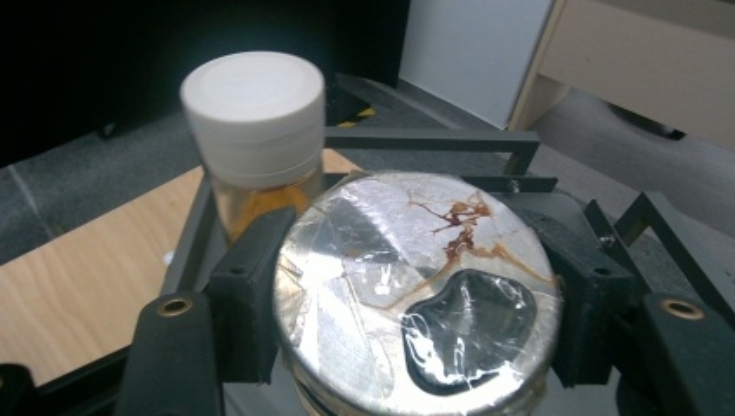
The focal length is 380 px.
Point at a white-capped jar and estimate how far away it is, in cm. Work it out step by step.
Position in the image: (253, 91)
Opposite edges: (202, 157), (325, 116)
Span in pixels = sqrt((325 - 202)^2 + (157 - 116)^2) = 130 px
Real span ≈ 5.4 cm
Distance = focal length * real span / span in pixels = 380 * 5.4 / 130 = 15.8 cm
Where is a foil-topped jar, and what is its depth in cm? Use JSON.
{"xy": [416, 299], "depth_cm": 5.9}
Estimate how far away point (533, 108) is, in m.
1.624
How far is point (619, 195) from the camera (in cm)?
141.8
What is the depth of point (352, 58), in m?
1.769
